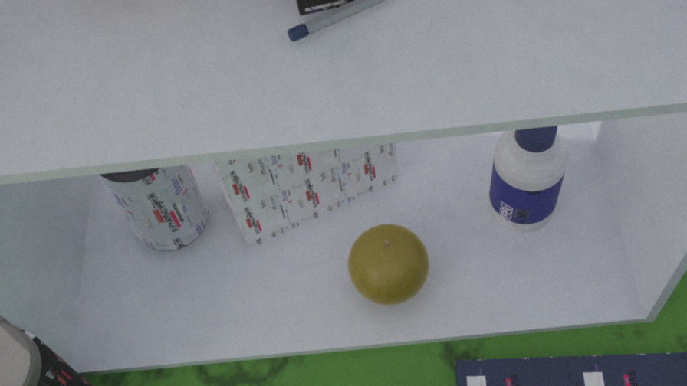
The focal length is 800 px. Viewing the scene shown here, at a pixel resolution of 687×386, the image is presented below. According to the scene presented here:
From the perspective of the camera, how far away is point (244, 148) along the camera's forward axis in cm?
39.9

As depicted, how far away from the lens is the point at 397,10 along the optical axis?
43.7 centimetres

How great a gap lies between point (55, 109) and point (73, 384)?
0.24 metres

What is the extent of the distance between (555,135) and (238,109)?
0.28m

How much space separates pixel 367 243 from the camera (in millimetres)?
622

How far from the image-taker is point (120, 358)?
2.140ft

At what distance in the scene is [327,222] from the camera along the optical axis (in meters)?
0.70

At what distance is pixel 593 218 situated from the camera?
0.68 m

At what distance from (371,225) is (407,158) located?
0.247ft

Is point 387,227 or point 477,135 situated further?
point 477,135

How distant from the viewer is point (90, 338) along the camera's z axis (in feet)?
2.18

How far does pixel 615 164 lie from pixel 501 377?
0.20 metres

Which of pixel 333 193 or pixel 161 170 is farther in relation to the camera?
pixel 333 193

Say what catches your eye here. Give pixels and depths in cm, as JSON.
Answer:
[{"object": "bottle", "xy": [527, 178], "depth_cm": 61.0}]

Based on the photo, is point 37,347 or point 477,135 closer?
point 37,347

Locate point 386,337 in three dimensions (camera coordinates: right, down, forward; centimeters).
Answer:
(3.4, 11.5, 64.1)

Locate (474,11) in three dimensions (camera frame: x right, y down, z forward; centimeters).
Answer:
(7.1, -9.7, 43.2)

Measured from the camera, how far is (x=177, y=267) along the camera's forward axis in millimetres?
691
